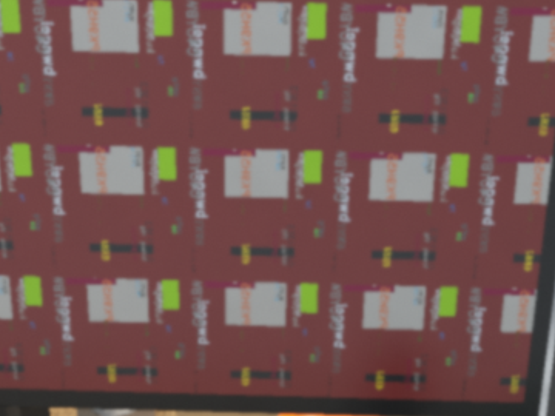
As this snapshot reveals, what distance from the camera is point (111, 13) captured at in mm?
496

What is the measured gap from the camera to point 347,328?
549 millimetres

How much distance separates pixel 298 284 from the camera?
1.774ft

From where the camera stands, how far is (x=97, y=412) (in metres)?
0.725

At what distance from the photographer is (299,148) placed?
516mm
